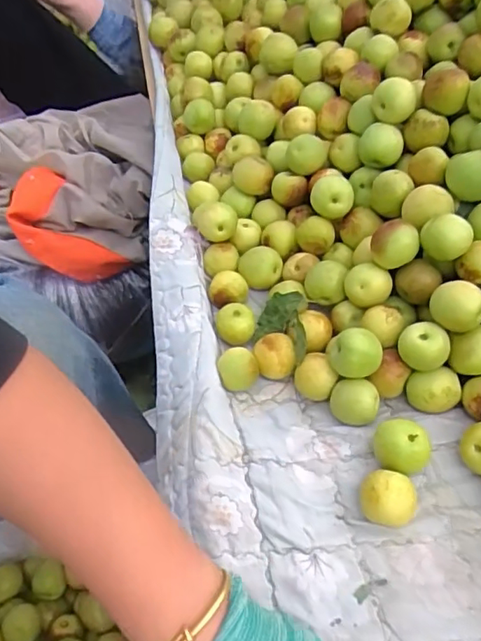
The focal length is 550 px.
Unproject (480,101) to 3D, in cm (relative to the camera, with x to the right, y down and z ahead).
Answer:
(19.4, -17.6, 44.9)

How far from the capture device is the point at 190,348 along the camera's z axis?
44.5 cm

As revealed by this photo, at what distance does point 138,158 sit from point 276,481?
1.549 feet

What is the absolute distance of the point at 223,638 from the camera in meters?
0.25

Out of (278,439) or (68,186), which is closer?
(278,439)

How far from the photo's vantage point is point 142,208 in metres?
0.70

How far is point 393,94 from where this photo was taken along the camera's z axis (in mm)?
461

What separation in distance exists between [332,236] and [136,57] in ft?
2.21

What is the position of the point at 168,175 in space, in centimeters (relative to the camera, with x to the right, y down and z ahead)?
(-7.2, -14.4, 55.4)

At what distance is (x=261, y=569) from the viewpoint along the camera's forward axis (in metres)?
0.35

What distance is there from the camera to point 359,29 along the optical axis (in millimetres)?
557

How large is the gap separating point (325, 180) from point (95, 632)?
0.47 metres

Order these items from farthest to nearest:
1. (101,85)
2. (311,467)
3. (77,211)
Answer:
1. (101,85)
2. (77,211)
3. (311,467)

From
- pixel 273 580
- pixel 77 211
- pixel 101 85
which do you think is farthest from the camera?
pixel 101 85

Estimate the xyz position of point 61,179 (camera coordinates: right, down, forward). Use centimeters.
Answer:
(-22.2, -17.5, 68.8)

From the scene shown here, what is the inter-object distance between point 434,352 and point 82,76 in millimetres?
721

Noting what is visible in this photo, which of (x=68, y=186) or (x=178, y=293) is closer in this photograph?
(x=178, y=293)

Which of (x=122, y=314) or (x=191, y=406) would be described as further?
(x=122, y=314)

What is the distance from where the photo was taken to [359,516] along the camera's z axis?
372mm

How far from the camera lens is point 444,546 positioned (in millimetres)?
357

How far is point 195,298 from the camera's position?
18.57 inches

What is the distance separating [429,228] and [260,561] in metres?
0.26

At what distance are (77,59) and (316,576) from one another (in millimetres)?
801
